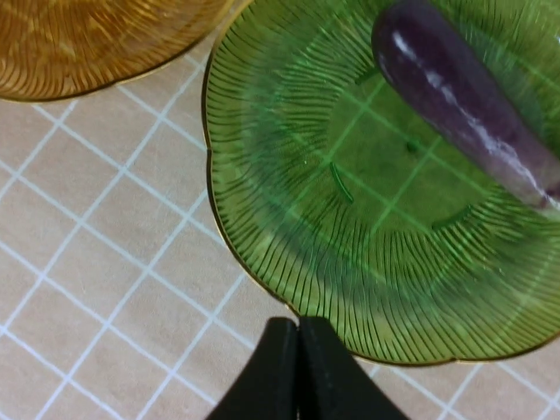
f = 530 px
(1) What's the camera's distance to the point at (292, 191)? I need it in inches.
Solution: It's 12.6 inches away.
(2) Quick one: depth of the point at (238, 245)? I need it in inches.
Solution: 11.3 inches.
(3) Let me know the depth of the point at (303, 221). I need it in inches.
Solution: I'd say 12.6 inches.
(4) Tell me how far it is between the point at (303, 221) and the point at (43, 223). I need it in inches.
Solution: approx 6.1 inches
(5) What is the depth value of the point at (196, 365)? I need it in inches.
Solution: Looks like 12.4 inches.
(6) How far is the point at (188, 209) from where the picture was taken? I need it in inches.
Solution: I'd say 12.6 inches.
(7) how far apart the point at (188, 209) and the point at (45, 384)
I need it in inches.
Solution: Estimated: 5.2 inches.
